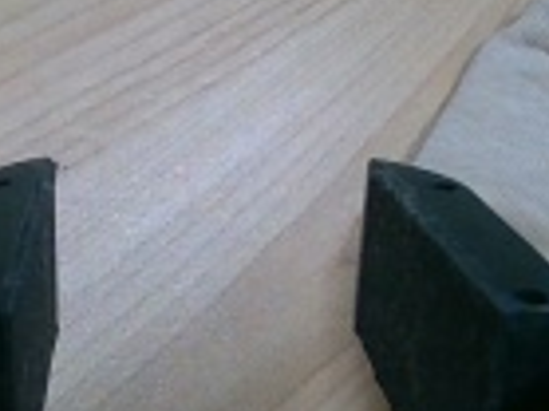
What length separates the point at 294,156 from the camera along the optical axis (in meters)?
0.176

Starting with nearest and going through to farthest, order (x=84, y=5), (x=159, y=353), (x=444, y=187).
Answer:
(x=444, y=187), (x=159, y=353), (x=84, y=5)

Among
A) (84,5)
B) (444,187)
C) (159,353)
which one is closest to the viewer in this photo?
(444,187)

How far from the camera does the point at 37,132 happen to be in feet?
0.546

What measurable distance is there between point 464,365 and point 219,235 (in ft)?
0.275

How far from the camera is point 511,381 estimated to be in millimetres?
78

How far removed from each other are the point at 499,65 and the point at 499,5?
0.023 meters

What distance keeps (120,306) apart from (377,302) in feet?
0.190

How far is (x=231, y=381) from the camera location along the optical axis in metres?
0.147

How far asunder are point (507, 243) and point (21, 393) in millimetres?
49

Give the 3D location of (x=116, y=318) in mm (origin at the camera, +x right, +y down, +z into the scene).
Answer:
(-28, 20, 149)

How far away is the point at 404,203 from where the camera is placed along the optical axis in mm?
97

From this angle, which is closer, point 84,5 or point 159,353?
point 159,353

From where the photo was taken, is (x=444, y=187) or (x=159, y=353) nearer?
(x=444, y=187)

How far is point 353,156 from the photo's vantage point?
17.9cm

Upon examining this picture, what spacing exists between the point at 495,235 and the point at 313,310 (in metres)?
0.071

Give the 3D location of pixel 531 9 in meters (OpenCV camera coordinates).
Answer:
(0.058, -0.045, 0.208)

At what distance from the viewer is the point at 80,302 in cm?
14.9

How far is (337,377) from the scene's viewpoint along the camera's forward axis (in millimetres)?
152

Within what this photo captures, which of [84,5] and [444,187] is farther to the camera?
[84,5]

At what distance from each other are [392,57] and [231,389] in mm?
88

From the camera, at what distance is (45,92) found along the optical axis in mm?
172

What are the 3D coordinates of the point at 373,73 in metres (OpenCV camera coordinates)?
(0.021, -0.029, 0.193)
